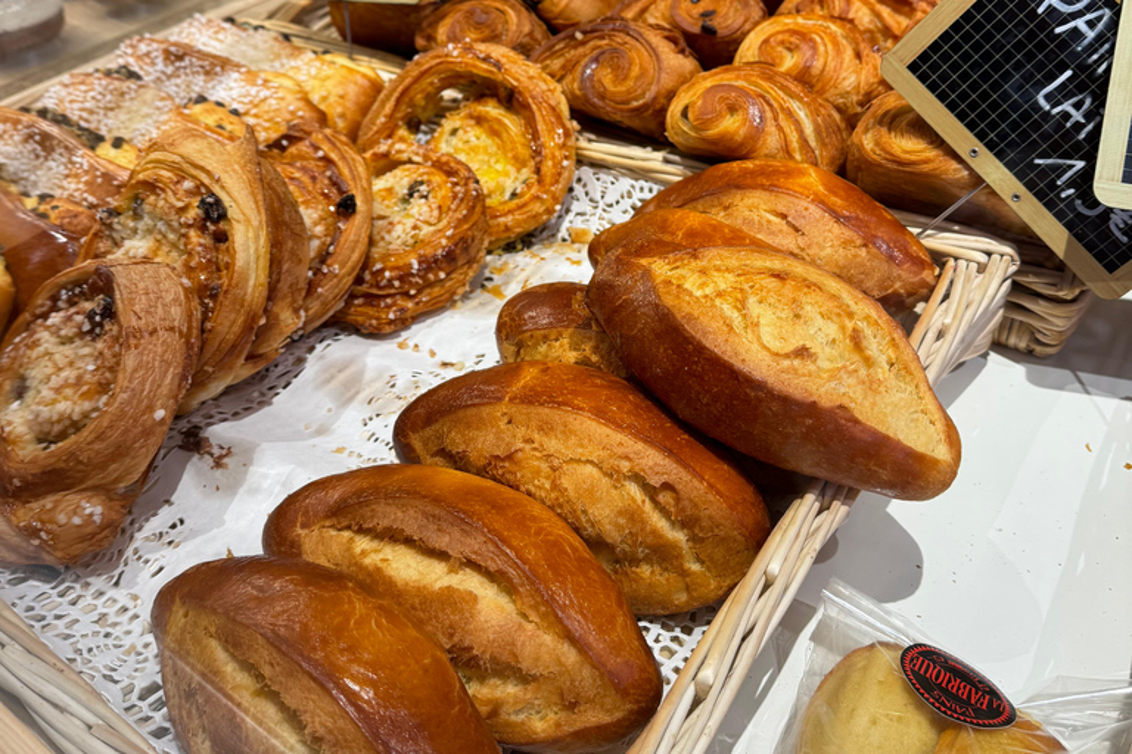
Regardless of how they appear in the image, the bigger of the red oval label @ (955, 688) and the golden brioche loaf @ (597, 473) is the golden brioche loaf.
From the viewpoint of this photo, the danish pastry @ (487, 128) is 555 mm away.
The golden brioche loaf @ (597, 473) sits 338 mm from the camera.
